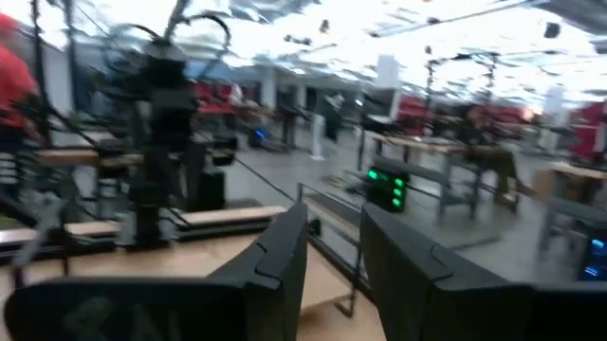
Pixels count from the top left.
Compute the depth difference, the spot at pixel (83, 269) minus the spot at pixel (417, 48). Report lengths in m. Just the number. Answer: -4.13
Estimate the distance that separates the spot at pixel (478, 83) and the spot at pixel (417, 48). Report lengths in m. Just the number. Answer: 1.06
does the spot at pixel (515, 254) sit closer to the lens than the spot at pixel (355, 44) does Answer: Yes.
